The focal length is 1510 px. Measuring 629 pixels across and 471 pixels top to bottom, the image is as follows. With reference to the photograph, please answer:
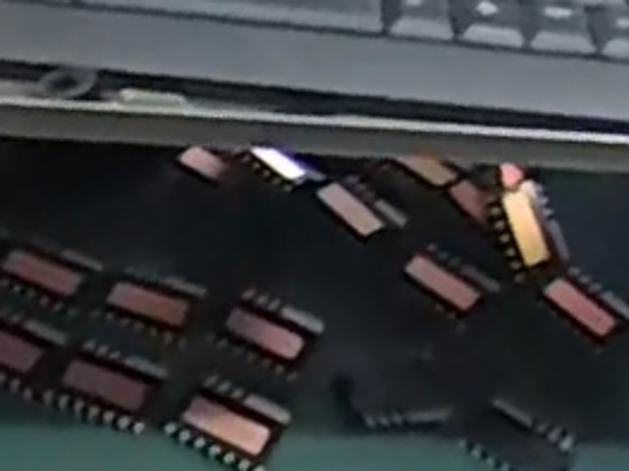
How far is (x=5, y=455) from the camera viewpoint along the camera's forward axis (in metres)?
0.45

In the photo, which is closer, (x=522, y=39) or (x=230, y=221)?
(x=522, y=39)

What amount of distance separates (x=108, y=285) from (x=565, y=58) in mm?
189

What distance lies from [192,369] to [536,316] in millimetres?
124

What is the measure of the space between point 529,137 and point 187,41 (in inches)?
3.33

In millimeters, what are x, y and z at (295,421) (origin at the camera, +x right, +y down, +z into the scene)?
(-6, 59, 481)

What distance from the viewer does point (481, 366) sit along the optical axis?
511 mm

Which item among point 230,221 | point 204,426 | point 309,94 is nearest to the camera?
point 309,94

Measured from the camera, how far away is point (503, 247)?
0.54m

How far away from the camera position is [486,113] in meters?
0.36

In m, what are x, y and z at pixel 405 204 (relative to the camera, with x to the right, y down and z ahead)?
(0.033, -0.011, 0.548)

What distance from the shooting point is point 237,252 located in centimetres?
51.8

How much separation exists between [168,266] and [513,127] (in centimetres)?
18.2

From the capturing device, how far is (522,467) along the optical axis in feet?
1.60

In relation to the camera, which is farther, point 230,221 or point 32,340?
point 230,221

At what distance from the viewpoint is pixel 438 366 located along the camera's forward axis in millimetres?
508

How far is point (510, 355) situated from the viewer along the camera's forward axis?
20.29 inches

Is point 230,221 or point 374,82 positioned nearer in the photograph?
point 374,82

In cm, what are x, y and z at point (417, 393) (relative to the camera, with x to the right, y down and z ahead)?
(3.3, 5.1, 50.0)

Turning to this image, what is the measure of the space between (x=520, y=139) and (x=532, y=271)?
18.6 centimetres

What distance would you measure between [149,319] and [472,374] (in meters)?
0.11

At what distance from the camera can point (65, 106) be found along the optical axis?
340 mm

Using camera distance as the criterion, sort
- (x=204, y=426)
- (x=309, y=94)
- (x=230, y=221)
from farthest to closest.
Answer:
(x=230, y=221)
(x=204, y=426)
(x=309, y=94)
